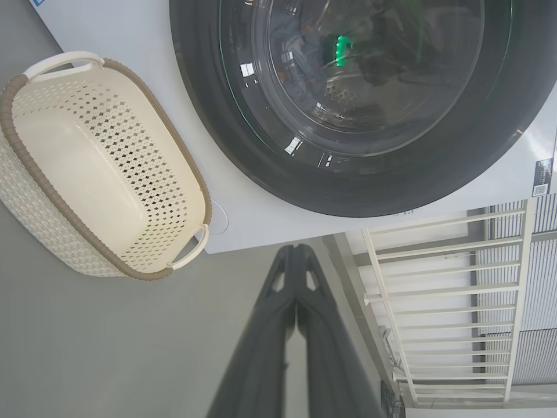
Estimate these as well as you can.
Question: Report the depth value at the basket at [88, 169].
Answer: about 48.5 centimetres

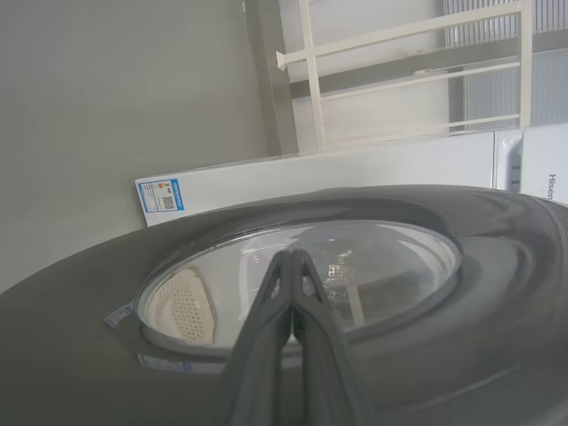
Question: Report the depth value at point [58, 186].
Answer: about 48.5 centimetres

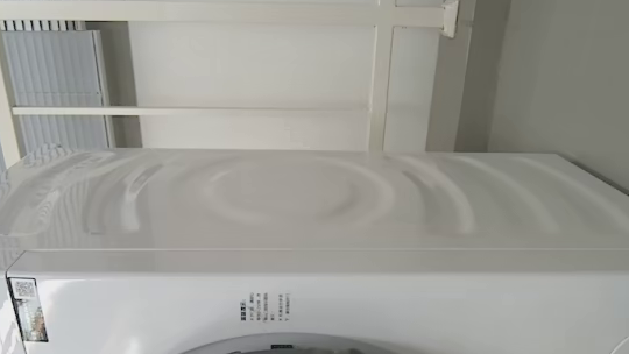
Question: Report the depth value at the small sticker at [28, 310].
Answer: about 47.8 centimetres

